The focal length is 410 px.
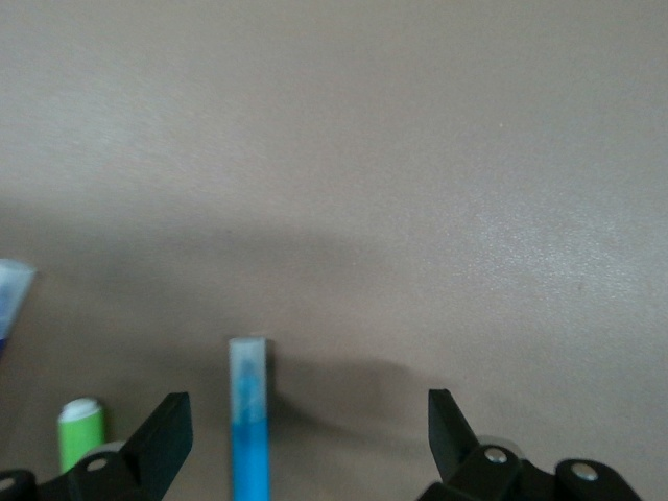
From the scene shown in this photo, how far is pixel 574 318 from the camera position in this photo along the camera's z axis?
169mm

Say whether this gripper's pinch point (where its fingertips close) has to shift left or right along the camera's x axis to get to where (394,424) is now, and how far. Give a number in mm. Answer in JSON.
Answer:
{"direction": "right", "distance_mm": 36}

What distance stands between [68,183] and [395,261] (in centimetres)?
15.4

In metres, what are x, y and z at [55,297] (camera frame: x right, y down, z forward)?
(-0.130, 0.021, 0.185)

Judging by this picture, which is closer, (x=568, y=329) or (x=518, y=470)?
(x=518, y=470)

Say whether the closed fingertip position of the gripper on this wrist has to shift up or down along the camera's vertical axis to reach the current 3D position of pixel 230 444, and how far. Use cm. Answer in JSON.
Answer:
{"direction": "down", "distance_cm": 2.6}

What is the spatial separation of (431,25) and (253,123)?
0.290 ft

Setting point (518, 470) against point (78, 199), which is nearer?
point (518, 470)

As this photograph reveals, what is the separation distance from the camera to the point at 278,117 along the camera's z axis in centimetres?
17.8

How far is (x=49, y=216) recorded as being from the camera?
18.6 cm

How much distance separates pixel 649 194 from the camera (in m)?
0.167

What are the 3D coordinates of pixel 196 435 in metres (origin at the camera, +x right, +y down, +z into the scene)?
(-0.063, 0.083, 0.181)

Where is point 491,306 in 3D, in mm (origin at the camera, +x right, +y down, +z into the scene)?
(66, 23, 172)

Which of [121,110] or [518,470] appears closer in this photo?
[518,470]

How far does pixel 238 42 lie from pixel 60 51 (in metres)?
0.084

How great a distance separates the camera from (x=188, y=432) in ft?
0.480

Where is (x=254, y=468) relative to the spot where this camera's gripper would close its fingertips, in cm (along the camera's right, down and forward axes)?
(-2.4, 3.2, 0.6)

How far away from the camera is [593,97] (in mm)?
168

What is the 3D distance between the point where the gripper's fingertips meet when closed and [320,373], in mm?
15

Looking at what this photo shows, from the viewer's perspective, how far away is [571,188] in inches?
6.66

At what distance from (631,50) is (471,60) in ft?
0.216

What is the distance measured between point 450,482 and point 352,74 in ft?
0.513

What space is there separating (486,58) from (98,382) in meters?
0.225

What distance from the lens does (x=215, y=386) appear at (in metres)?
0.180

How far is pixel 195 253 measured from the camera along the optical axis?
0.594 ft
